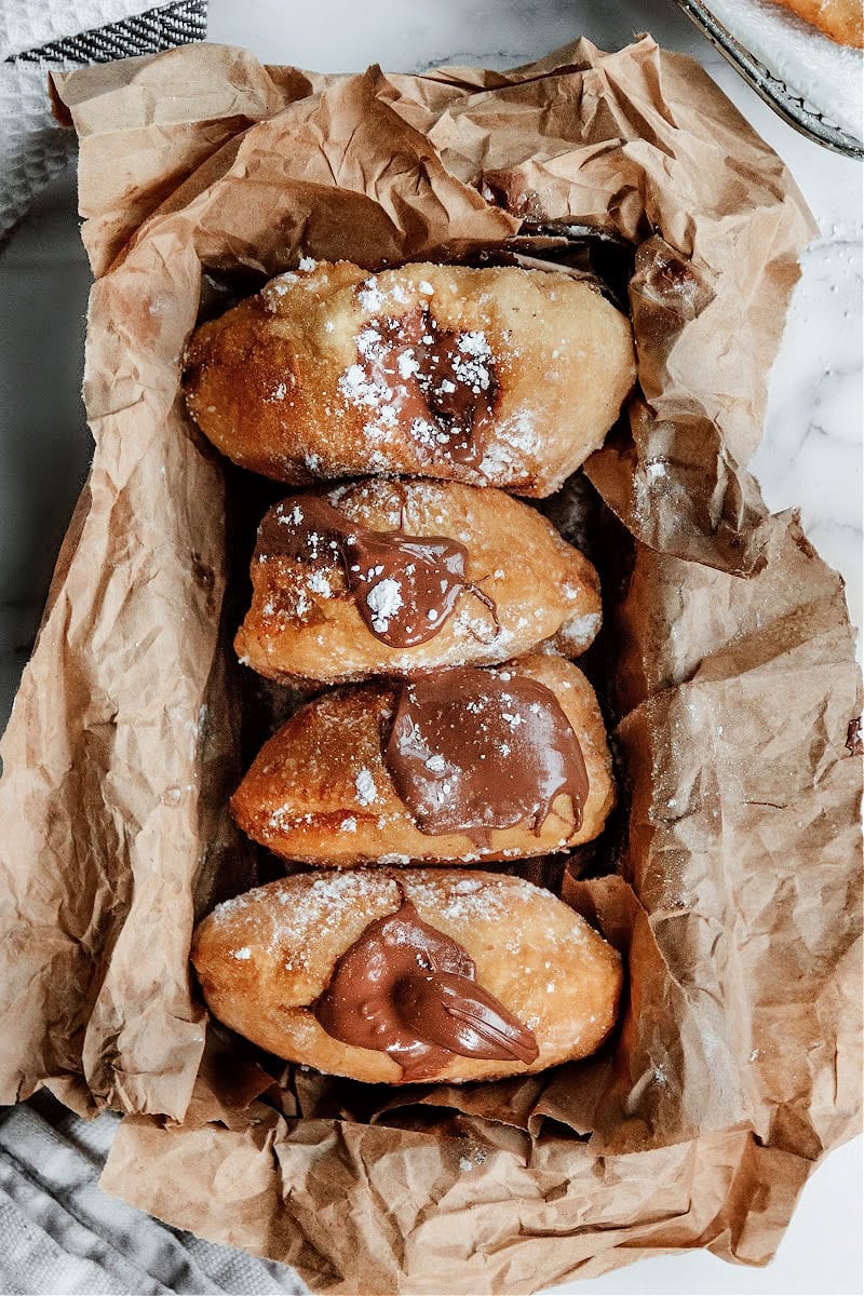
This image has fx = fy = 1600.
Please tell me the depth of the chocolate filled donut at pixel [413, 375] as seen from the camera.
=> 0.350 metres.
Checking: how far is the chocolate filled donut at pixel [413, 375] from point [132, 81]?
=> 0.084 metres.
Depth comparison between point [72, 432] and point [132, 81]: which is farther?
=> Point [72, 432].
Guess how far point [5, 97] is from the lens.
=> 0.363 metres.
